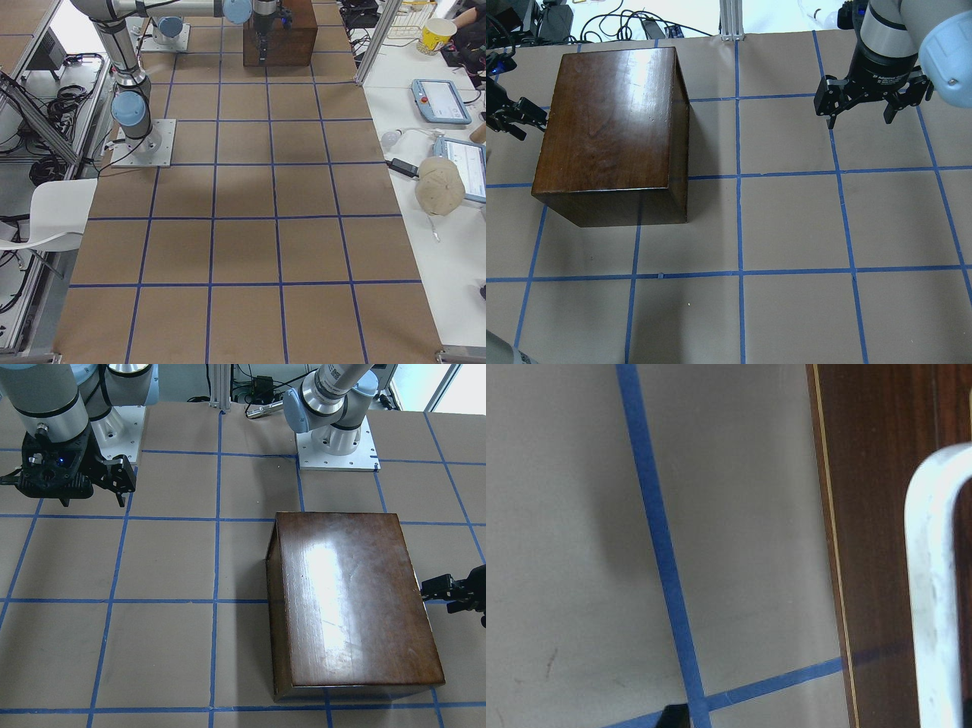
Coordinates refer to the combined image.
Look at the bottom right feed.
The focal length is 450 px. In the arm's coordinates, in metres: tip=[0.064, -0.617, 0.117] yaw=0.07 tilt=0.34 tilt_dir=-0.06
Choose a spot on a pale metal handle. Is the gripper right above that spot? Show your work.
Pale metal handle: at (932, 607)
Going straight down, the gripper lands at: (745, 617)
Gap right in the picture ~ 0.018 m
Gap up in the picture ~ 0.046 m
Picture right, in the arm's axes = (cos(yaw), sin(yaw)) = (cos(0.07), sin(0.07)) = (0.998, 0.070)
Picture up, in the arm's axes = (-sin(yaw), cos(yaw)) = (-0.070, 0.998)
Move = gap right * picture right + gap up * picture up = 0.018 * (0.998, 0.070) + 0.046 * (-0.070, 0.998) = (0.015, 0.047) m
Target = tip + move = (0.064, -0.617) + (0.015, 0.047) = (0.079, -0.570) m
Length of the move = sqrt(0.015**2 + 0.047**2) = 0.049 m
Lined up (within 0.02 m)? 0.049 >= 0.02, so no
